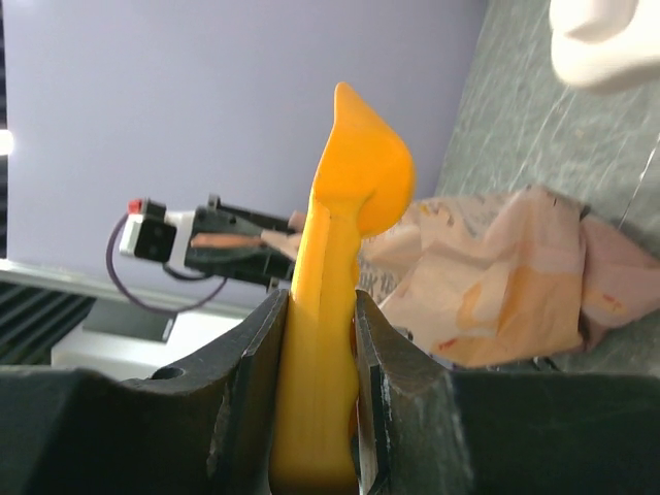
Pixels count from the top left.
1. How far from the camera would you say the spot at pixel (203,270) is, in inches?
15.4 in
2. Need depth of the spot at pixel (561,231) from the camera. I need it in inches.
11.1 in
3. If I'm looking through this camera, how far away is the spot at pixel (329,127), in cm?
79.8 cm
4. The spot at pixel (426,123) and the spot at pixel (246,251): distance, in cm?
56.7 cm
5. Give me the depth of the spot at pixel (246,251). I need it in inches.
14.4 in
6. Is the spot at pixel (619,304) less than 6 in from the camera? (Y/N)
N
